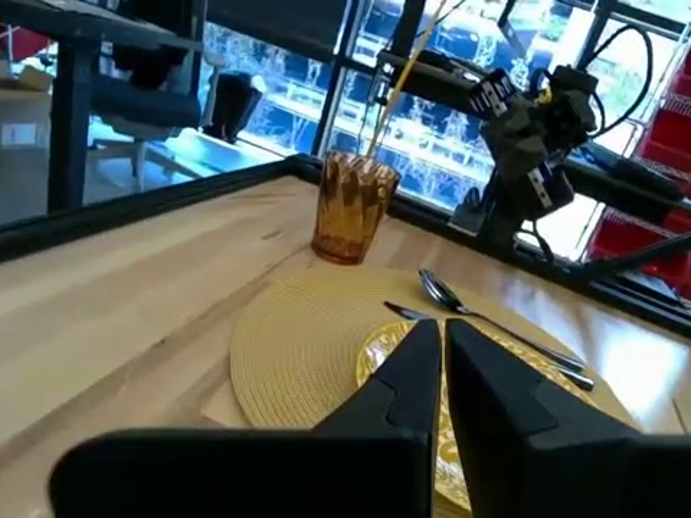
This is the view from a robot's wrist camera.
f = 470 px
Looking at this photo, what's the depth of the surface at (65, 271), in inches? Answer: 14.8
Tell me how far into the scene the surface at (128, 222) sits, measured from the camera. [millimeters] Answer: 464
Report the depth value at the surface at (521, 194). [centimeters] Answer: 53.8
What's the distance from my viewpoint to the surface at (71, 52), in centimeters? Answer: 105.0
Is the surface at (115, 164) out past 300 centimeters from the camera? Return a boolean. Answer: false
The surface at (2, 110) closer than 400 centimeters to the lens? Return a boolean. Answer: true
